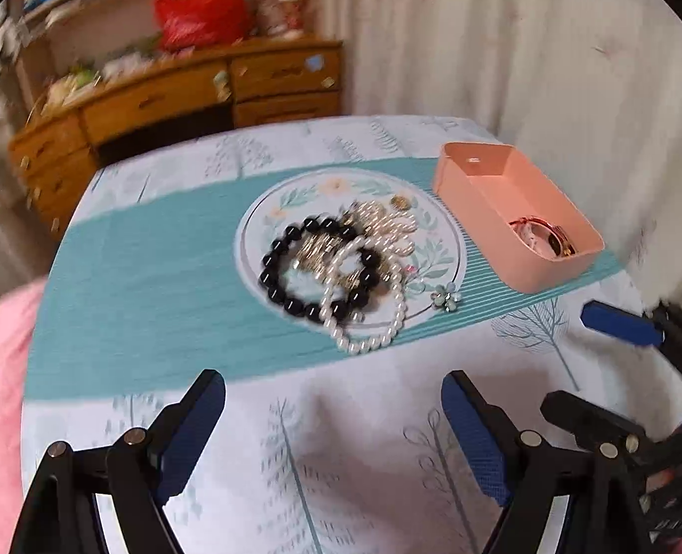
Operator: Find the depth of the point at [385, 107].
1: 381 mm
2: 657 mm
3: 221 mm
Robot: 2: 657 mm
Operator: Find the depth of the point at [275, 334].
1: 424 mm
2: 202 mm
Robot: 2: 202 mm
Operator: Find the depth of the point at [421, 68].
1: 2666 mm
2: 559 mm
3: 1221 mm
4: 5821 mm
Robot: 2: 559 mm
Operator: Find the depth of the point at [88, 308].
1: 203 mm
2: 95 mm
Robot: 1: 203 mm
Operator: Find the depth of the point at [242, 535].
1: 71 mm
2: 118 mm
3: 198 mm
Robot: 2: 118 mm
